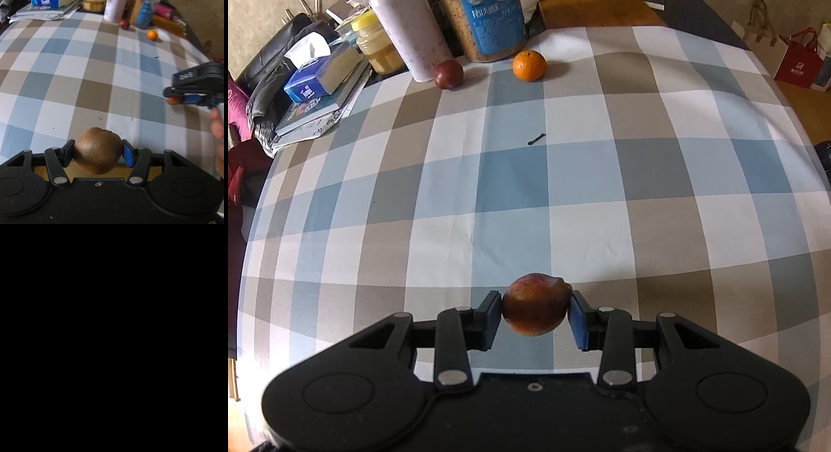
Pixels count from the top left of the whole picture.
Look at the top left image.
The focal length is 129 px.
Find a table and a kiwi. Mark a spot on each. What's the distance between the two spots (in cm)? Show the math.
Table: at (56, 89), depth ≈ 25.1 cm
Kiwi: at (98, 151), depth ≈ 11.8 cm
Gap across the image ≈ 11.9 cm
Depth gap = 25.1 − 11.8 = 13.3 cm
Straight-line distance = √(gap across the image² + depth gap²) = √(11.9² + 13.3²) = 17.8 cm
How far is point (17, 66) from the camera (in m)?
0.26
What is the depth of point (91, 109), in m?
0.24
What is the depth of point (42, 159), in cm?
9.3
